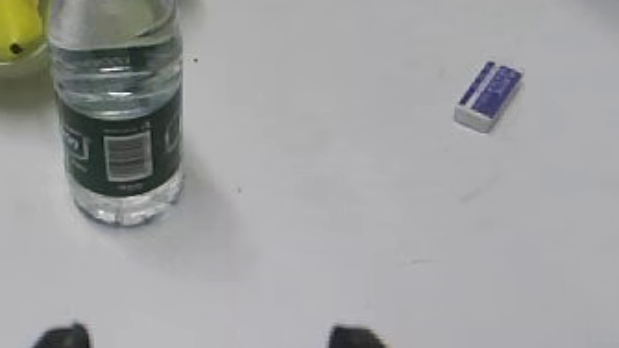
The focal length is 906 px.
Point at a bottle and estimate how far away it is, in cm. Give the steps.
Location: (121, 89)
Opposite edges: (50, 54), (182, 43)
Apparent size = √((182 - 50)² + (54 - 43)²) = 132 px
Physical size ≈ 5.4 cm
Distance = focal length × physical size / apparent size = 906 × 5.4 / 132 = 37.1 cm
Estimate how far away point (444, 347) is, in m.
0.398
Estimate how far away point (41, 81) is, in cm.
51.9
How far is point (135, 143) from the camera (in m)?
0.396
